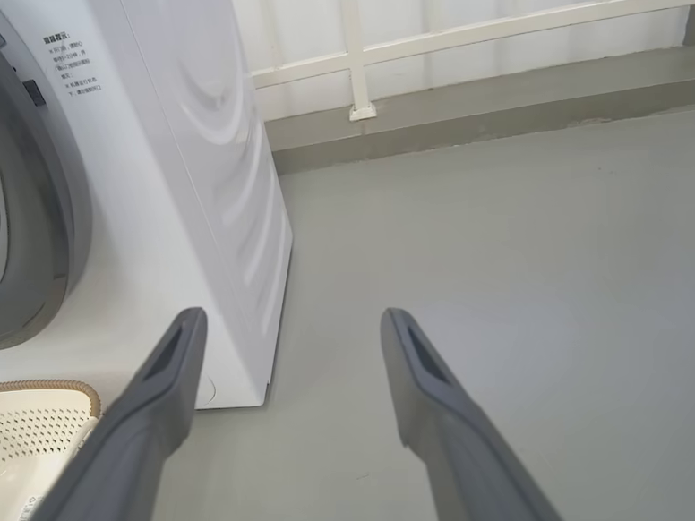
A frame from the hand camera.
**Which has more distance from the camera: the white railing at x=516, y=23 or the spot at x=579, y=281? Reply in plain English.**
From the camera's viewpoint, the farther of the spot at x=579, y=281 and the white railing at x=516, y=23 is the white railing at x=516, y=23.

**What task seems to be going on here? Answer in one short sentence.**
The gripper is empty near a washing machine and a basket, possibly for a laundry task, but the exact task isn't clear.

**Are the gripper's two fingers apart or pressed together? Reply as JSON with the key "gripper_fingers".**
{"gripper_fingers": "apart"}

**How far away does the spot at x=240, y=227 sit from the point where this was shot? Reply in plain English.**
Relative to the camera, the spot at x=240, y=227 sits at a depth of 543 millimetres.

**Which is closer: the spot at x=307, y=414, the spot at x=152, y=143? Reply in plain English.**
Between the spot at x=152, y=143 and the spot at x=307, y=414, the nearer to the camera turns out to be the spot at x=152, y=143.

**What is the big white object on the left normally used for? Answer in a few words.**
Washing clothes

